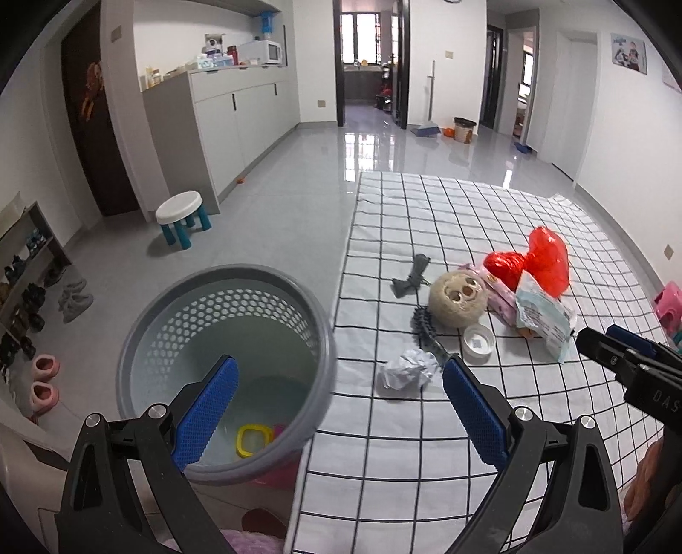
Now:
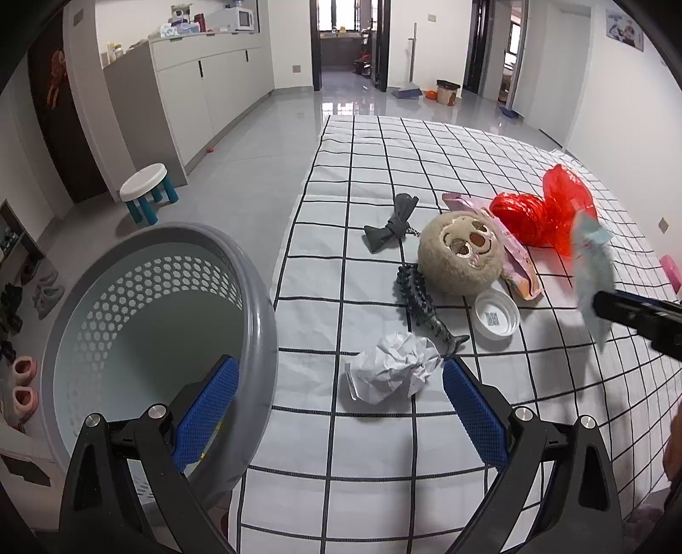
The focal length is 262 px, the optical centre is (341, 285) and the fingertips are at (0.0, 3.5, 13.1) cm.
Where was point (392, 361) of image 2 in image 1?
[410, 364]
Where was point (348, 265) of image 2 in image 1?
[381, 306]
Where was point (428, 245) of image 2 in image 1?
[434, 295]
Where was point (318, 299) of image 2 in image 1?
[362, 328]
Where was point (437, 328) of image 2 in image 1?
[438, 348]
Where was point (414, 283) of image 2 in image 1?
[424, 319]
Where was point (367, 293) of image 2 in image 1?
[394, 325]
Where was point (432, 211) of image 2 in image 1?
[440, 266]
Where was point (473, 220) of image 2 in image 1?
[466, 277]
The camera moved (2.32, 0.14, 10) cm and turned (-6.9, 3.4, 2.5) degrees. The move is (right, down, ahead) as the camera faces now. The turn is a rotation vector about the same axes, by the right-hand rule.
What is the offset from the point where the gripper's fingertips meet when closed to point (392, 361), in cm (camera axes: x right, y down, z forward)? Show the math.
Match in image 1: (410, 364)
Lens distortion: too large to triangulate
Depth by eye ≈ 13.0 cm
Right of the camera ≈ 2.7 cm
Down from the camera ≈ 4.0 cm
Offset = (right, down, depth) - fingertips = (2.7, 4.0, 13.0) - (0.0, 3.5, 13.1) = (2.7, 0.5, -0.1) cm
Between the fingers? maybe
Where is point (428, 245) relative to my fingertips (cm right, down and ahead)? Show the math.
Match in image 1: (434, 295)
Lens distortion: too large to triangulate
Depth by eye ≈ 17.2 cm
Right of the camera ≈ 6.0 cm
Down from the camera ≈ -2.7 cm
Offset = (right, down, depth) - fingertips = (6.0, -2.7, 17.2) - (0.0, 3.5, 13.1) = (6.0, -6.2, 4.1) cm
Between the fingers? no
